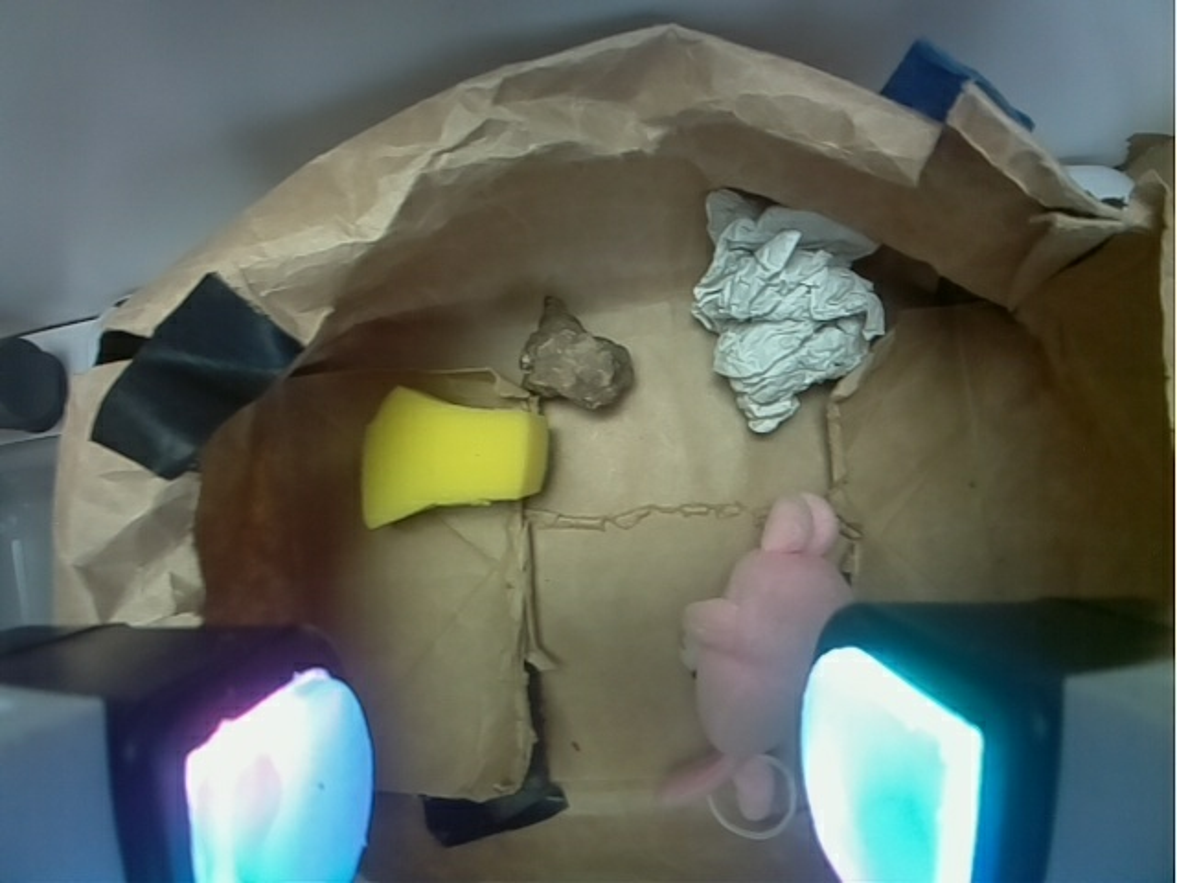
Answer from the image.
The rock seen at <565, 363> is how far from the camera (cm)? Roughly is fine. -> 19
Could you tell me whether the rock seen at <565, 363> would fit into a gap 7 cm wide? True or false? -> True
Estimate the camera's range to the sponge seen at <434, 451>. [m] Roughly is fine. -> 0.18
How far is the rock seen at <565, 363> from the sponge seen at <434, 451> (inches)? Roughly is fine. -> 2
